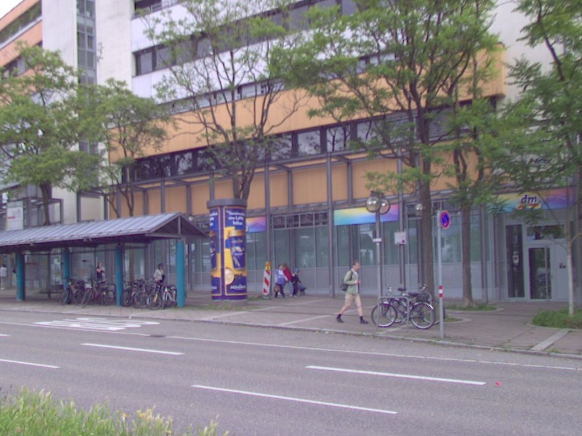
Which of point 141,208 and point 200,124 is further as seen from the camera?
point 141,208

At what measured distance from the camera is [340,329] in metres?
18.1

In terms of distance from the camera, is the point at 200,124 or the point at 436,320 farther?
the point at 200,124

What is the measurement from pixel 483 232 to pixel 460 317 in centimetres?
621

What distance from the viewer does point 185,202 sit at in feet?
123

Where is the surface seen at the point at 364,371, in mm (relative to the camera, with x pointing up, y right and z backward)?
(-2495, 1205, -10893)

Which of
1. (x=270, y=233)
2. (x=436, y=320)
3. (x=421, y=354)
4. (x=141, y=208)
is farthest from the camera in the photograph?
(x=141, y=208)

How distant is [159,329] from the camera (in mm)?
19380

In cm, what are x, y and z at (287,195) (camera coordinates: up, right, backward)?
(111, -24, -3414)

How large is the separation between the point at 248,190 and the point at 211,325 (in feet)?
32.0

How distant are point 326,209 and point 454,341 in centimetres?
1824

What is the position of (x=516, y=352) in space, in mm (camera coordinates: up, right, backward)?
(-2720, 4615, -13830)

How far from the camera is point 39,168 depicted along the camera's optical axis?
1101 inches

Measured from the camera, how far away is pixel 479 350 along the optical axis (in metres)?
14.2

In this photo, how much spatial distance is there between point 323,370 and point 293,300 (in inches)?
742

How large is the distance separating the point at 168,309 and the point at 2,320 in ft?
20.8

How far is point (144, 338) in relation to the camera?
1712 centimetres

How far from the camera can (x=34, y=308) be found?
27224 millimetres

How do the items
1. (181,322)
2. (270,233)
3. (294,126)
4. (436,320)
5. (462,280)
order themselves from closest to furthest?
1. (436,320)
2. (181,322)
3. (462,280)
4. (270,233)
5. (294,126)

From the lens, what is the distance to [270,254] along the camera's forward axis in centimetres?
3149

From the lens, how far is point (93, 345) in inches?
576

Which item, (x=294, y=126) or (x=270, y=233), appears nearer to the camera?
(x=270, y=233)

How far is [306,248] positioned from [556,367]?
2181 cm
